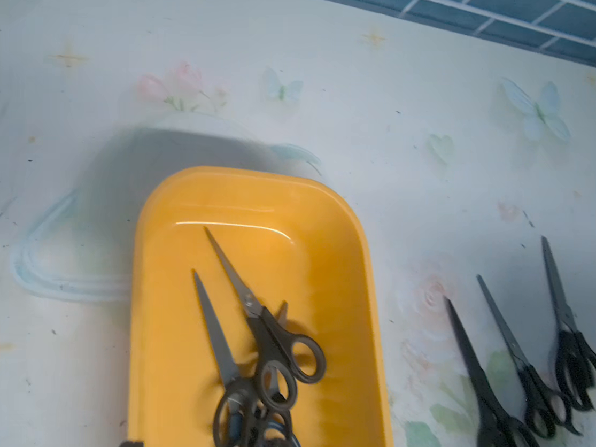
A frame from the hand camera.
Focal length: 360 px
**Question:** Compute the depth of the box at [256, 190] in camera coordinates. (Unit: cm)
**Answer:** 25.7 cm

**Question:** How much depth separates the spot at [79, 388] from the spot at [33, 45]? (Unit: cm)
**Answer:** 4.0 cm

**Question:** Please estimate how far the spot at [455, 345] lies from the box at [256, 190]. (Unit: cm)
**Answer:** 25.2 cm

**Question:** So which is further, the spot at [455, 345] or the spot at [68, 270]?
**Answer:** the spot at [455, 345]

**Question:** From where this photo was taken, how far away is the spot at [326, 339]? (Unit: cm)
**Answer:** 29.5 cm

**Question:** In the actual world, the spot at [33, 45] is how far from the spot at [256, 40]? (Unit: cm)
**Answer:** 20.4 cm

